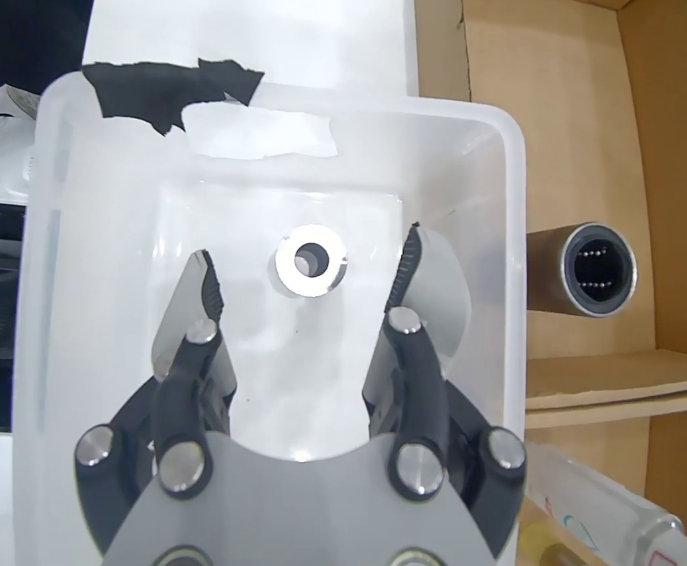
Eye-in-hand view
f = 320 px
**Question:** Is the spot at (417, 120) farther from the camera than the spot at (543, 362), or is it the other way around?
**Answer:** I'd go with the spot at (543, 362).

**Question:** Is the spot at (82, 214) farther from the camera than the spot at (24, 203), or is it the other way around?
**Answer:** I'd go with the spot at (24, 203).

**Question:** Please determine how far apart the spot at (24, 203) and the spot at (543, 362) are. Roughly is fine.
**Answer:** Close to 592 millimeters.

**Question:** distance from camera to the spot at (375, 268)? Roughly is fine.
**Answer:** I'd say 225 millimeters.

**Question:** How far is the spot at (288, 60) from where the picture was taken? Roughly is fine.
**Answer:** Its depth is about 210 millimeters.

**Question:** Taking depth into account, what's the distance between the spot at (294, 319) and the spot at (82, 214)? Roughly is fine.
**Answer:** Roughly 133 millimeters.

